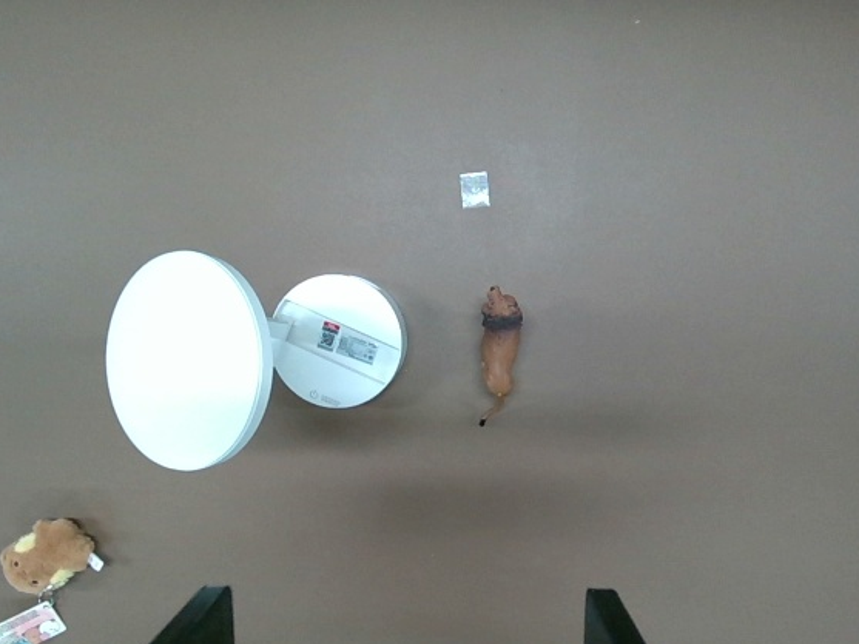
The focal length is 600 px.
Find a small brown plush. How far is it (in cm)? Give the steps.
Pixel: (45, 558)
Edge pixels: (12, 586), (80, 528)
Size in pixels = √((80 - 12)² + (586 - 528)²) = 89 px
True size ≈ 8.3 cm
Distance from the camera = focal length · true size / size in pixels = 600 · 8.3 / 89 = 56.0 cm
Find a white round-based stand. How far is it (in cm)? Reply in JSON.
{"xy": [195, 347], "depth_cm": 31.6}
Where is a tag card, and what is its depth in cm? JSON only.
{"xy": [37, 624], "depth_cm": 60.9}
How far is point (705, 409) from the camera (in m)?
0.55
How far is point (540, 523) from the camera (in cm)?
56.9
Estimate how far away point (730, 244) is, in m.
0.52
